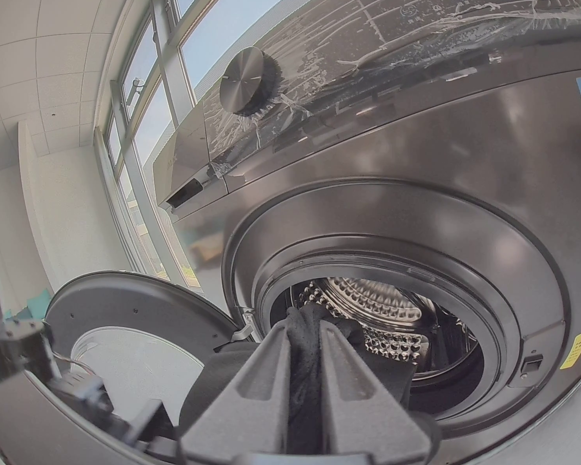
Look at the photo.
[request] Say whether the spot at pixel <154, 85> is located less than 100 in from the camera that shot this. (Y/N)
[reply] Y
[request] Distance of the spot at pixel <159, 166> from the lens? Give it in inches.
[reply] The spot at pixel <159, 166> sits about 12.0 in away.
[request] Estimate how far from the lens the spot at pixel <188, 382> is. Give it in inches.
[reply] It's roughly 11.2 in from the lens.
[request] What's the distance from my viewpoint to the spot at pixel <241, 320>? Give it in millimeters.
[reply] Maybe 341 mm.
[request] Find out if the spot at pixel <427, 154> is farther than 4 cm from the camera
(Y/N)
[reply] Y
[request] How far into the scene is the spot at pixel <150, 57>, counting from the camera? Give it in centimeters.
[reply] Close to 120.2 cm.
